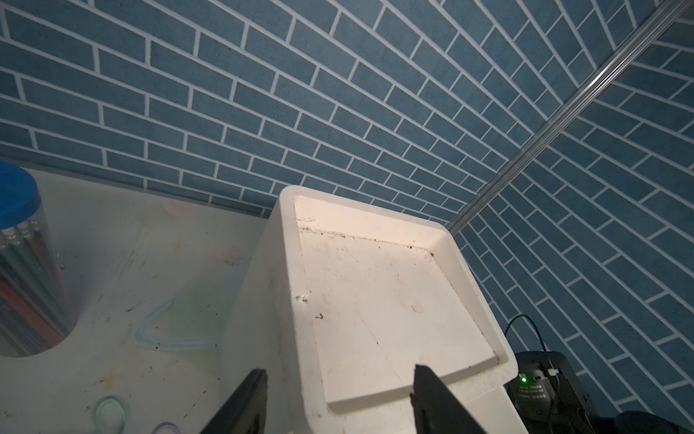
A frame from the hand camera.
The point at 158,237 is less than 1.1 metres from camera, true? Yes or no?

yes

depth of the point at 219,254
(in metres)

Its depth is about 0.476 metres.

What is the Euclidean distance between the point at 274,21 and the point at 295,234 in metres?

I'd say 0.359 metres.

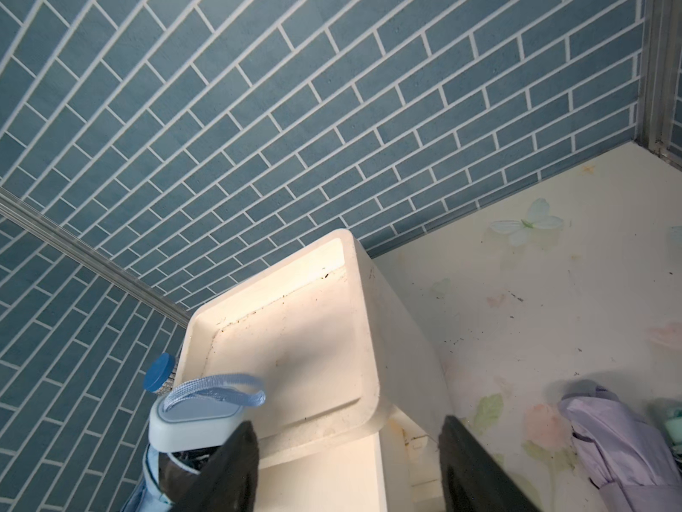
The point at 490,21 is less than 0.2 metres from camera, true? Yes or no?

no

depth of the point at 449,95
(in metres)

Its depth is about 0.499 metres.

What is the Euclidean distance between the point at 490,21 and the point at 449,95 in metres?

I'd say 0.100 metres.

